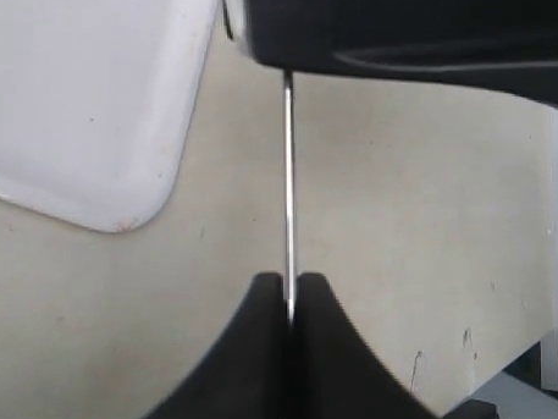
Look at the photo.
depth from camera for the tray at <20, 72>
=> About 21.4 centimetres.
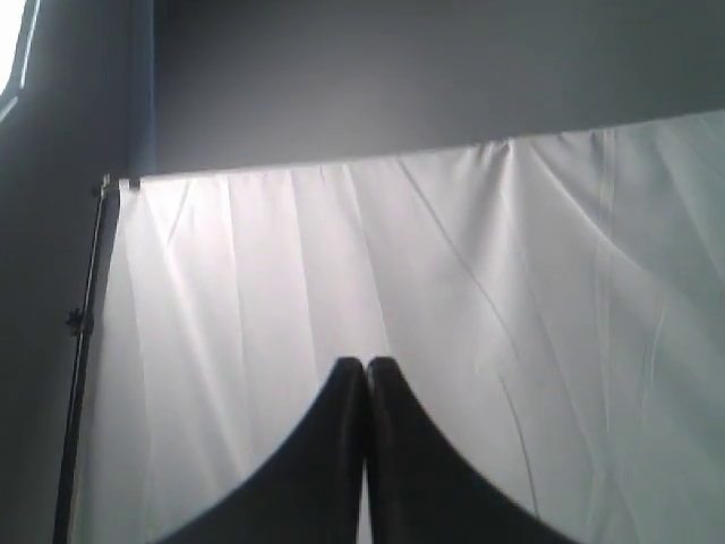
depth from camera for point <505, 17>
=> About 131.1 centimetres.
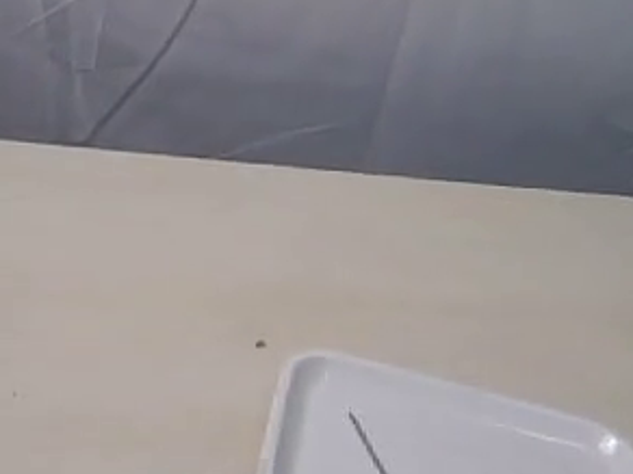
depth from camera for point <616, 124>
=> About 94.7 centimetres.
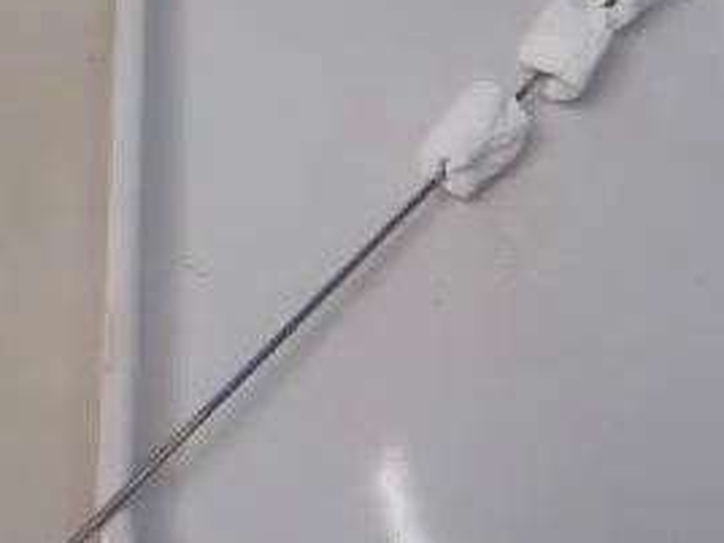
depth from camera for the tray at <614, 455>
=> About 32.9 centimetres.
